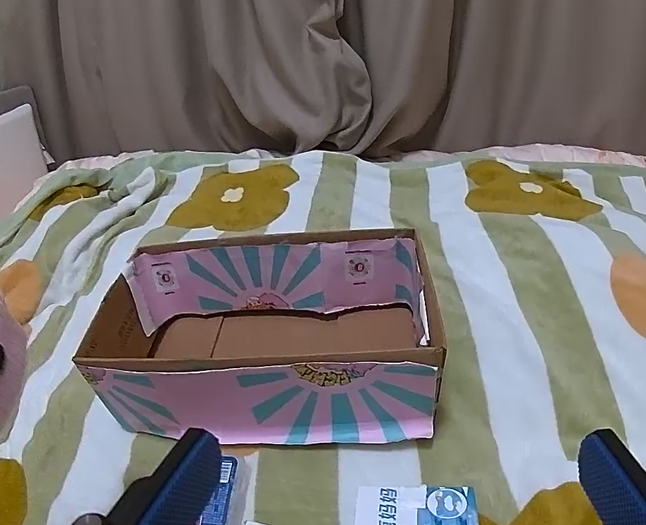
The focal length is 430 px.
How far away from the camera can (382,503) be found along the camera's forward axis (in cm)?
25.7

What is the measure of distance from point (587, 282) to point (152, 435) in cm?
50.2

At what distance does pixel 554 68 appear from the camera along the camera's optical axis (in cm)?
86.0

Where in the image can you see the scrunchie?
(7, 390)

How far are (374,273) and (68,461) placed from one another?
383 millimetres

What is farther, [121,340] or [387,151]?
[387,151]

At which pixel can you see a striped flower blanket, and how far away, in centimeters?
(638,340), 35.1 centimeters

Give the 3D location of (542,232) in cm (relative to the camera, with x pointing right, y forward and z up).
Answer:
(28.9, 51.4, 4.6)

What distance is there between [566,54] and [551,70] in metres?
0.060

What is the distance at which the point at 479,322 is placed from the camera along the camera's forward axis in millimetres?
434

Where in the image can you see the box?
(287, 402)

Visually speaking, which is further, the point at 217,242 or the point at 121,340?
the point at 217,242

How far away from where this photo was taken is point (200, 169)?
95.9 cm

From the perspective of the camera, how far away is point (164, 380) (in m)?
0.316

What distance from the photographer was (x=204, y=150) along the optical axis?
43.94 inches

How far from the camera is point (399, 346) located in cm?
42.3

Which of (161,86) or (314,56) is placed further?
(161,86)

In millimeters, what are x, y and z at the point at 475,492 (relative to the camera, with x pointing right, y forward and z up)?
(114, 278, -177)

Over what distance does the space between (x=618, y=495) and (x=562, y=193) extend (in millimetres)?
730

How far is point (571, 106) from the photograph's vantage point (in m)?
0.890
